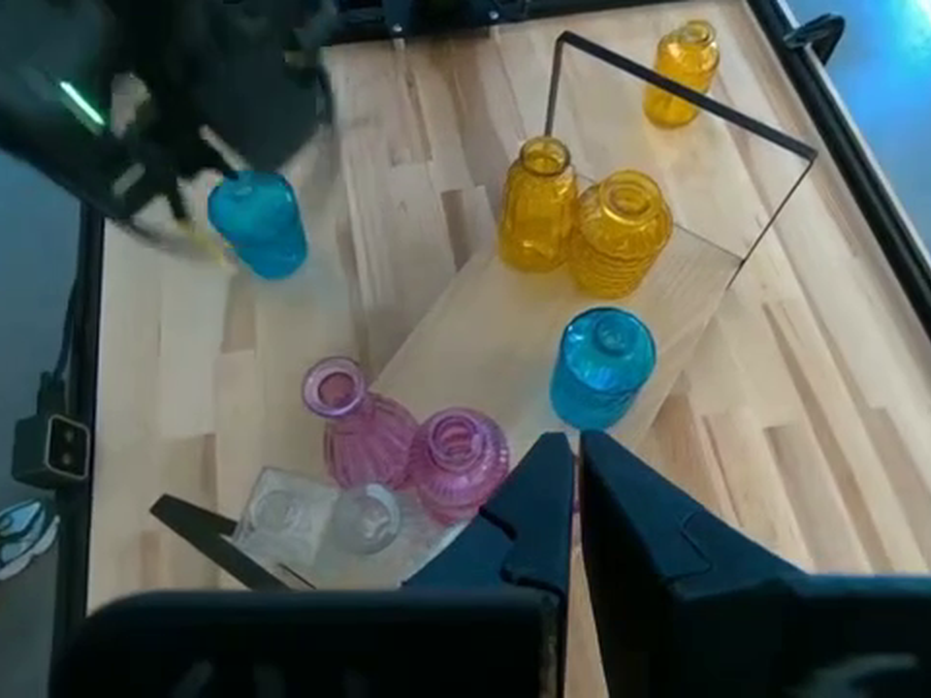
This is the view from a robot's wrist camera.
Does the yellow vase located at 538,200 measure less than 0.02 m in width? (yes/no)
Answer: No.
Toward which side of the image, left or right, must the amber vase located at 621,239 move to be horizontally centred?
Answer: Left.
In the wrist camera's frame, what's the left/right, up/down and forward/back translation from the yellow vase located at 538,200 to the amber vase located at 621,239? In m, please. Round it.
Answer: Right by 0.06 m, down by 0.03 m, back by 0.01 m.
